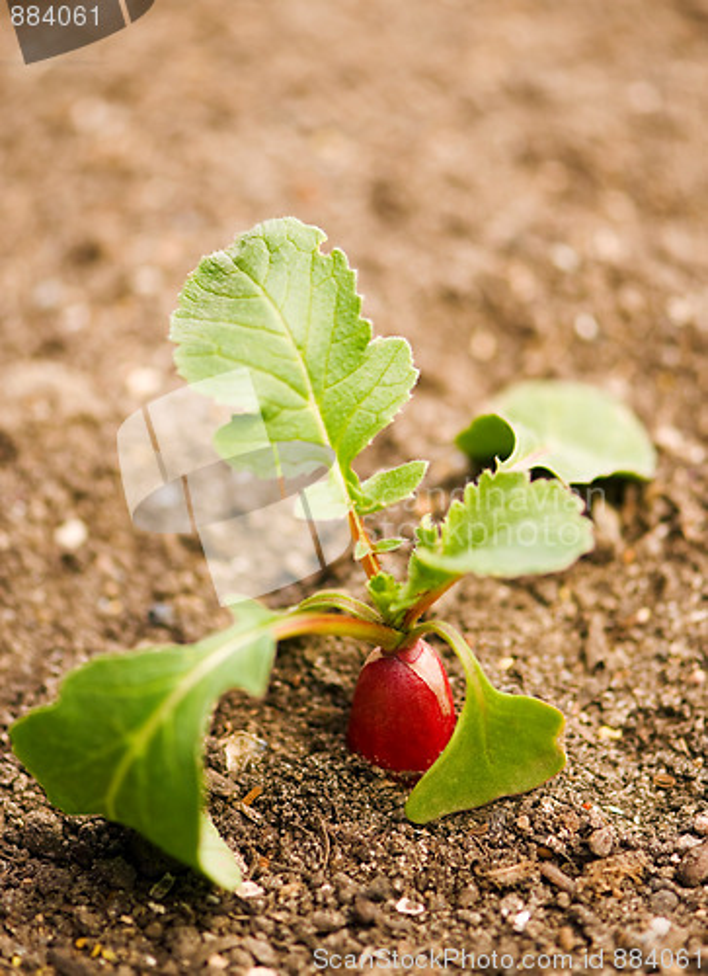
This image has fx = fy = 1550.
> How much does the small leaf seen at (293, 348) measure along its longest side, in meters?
About 0.055 meters.
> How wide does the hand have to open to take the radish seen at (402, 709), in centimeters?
About 1.9 centimeters.
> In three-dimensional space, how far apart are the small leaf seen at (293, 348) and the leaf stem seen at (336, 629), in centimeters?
About 5.1 centimeters.
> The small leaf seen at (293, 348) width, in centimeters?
About 3.6 centimeters.
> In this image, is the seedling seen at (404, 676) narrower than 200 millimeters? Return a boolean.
True
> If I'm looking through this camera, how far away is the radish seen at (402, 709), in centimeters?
About 27.7 centimeters.
